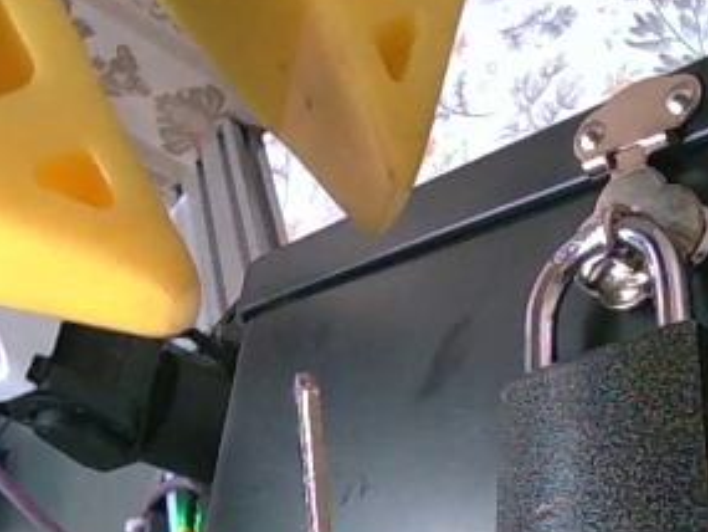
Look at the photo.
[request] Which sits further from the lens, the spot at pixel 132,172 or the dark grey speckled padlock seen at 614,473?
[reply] dark grey speckled padlock seen at 614,473
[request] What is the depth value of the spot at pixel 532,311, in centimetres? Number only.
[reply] 14.5
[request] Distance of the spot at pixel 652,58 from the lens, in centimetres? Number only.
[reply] 43.0
